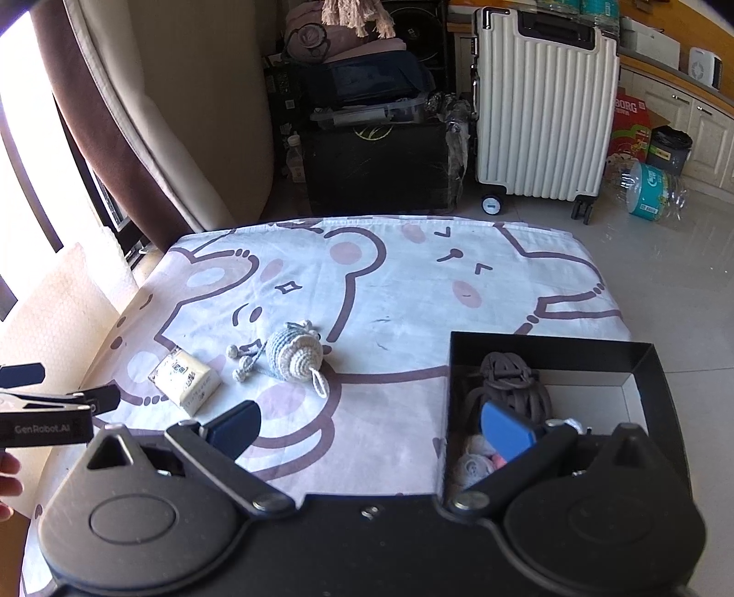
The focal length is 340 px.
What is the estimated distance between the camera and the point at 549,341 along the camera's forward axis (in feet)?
0.841

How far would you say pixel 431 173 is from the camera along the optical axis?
737 millimetres

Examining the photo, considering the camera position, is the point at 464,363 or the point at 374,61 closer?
the point at 464,363

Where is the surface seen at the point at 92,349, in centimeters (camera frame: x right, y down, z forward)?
(-43.9, 4.7, 39.7)

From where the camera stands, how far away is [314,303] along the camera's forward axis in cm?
40.2

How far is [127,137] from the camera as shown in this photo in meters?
0.356

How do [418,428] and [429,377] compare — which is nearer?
[418,428]

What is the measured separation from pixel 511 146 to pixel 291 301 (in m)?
0.650

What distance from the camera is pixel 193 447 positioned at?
7.0 cm

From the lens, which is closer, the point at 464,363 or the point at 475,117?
the point at 464,363

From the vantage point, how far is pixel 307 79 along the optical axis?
2.316 feet

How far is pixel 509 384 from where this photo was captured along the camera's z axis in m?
0.238

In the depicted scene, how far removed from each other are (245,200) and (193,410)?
21.61 inches

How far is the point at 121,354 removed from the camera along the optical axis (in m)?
0.383

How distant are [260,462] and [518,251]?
1.328 ft

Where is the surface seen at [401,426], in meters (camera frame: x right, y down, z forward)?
(0.024, 0.093, 0.286)

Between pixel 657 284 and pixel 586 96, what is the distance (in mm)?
473

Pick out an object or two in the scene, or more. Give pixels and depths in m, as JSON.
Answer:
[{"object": "black box", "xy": [545, 345], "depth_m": 0.259}]
